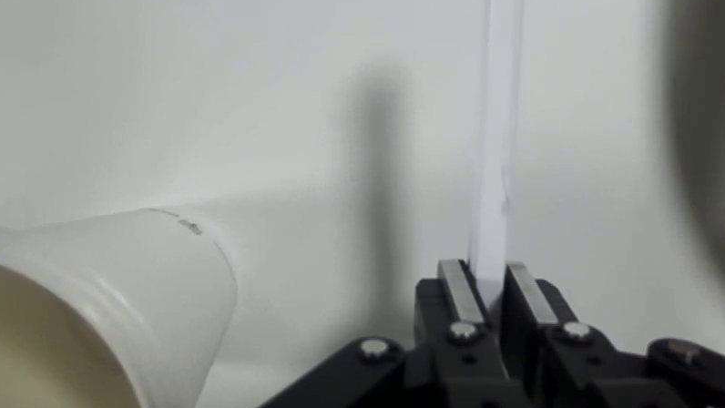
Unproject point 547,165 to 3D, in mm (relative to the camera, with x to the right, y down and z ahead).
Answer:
(60, -12, 217)

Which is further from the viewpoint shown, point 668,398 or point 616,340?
point 616,340

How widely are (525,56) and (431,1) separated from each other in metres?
0.034

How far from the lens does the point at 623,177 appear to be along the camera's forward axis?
216 mm

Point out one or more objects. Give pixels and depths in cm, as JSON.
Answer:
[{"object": "white cup", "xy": [187, 291], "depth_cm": 18.1}]

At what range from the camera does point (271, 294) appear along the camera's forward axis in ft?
0.759

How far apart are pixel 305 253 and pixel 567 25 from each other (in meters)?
0.112

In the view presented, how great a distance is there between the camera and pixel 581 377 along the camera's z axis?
0.375 ft

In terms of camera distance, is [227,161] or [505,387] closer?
[505,387]

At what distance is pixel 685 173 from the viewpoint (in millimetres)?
215

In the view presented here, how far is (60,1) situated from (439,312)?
160 mm

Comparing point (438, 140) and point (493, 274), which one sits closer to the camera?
point (493, 274)

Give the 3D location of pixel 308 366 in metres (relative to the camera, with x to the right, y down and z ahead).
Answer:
(-0.019, 0.058, 0.236)

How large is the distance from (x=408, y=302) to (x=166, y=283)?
0.293 ft

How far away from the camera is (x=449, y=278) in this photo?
161 millimetres

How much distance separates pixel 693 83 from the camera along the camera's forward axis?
0.687 feet

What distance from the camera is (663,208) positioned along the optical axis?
0.217 m

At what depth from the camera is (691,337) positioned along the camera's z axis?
0.225m
